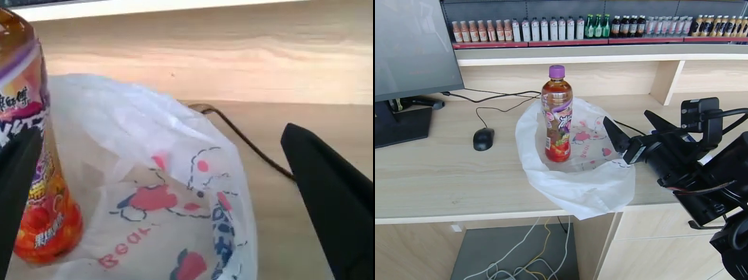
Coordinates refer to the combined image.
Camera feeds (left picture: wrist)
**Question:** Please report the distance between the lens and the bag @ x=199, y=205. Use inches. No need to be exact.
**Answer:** roughly 12 inches

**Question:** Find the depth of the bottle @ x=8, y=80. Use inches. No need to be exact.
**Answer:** roughly 7 inches

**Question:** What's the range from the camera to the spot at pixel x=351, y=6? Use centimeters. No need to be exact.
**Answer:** roughly 45 centimeters

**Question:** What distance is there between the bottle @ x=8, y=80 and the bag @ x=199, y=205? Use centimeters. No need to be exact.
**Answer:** roughly 20 centimeters

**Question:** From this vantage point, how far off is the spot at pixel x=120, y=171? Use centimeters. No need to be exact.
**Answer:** roughly 35 centimeters

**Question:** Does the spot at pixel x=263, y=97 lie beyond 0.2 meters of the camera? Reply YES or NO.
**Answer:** YES

